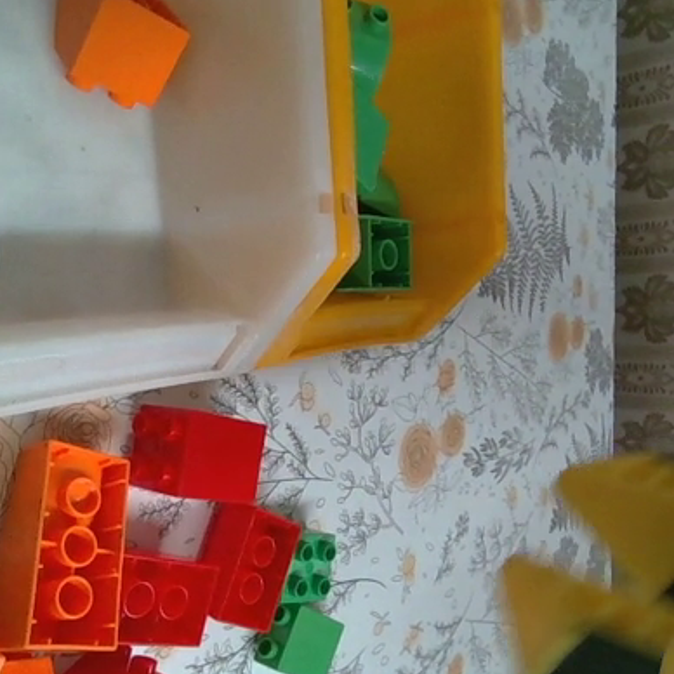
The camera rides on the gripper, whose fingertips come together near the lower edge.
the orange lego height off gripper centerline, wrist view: 8.6 cm up
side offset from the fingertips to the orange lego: 6.6 cm left
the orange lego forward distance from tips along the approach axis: 17.4 cm
